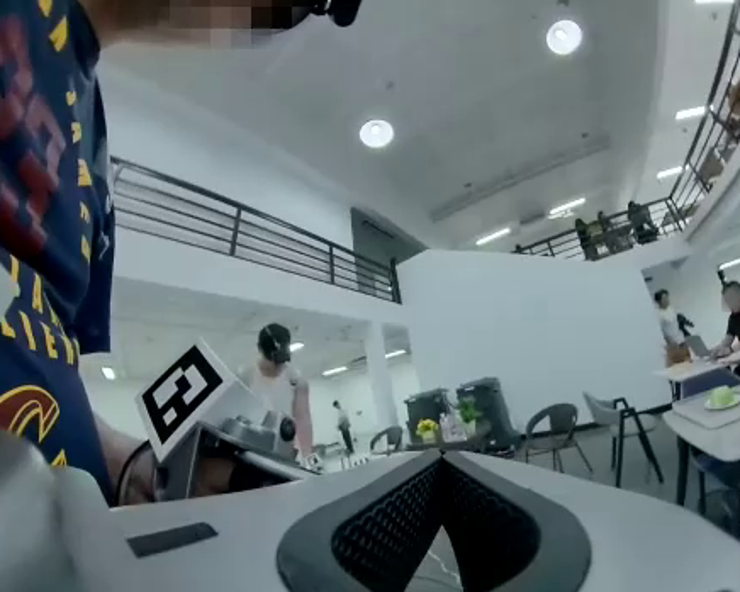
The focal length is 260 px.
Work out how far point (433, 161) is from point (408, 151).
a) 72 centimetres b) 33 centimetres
a
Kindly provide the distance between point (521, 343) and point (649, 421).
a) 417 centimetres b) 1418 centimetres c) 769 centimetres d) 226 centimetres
d
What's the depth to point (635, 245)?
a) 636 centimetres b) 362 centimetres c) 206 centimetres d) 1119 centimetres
b
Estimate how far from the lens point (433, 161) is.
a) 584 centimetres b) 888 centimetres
a
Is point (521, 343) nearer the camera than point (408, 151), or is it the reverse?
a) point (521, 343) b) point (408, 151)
a
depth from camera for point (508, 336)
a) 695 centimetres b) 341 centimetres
b
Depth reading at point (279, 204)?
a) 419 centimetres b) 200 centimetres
a
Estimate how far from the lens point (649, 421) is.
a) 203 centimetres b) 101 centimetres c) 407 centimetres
b
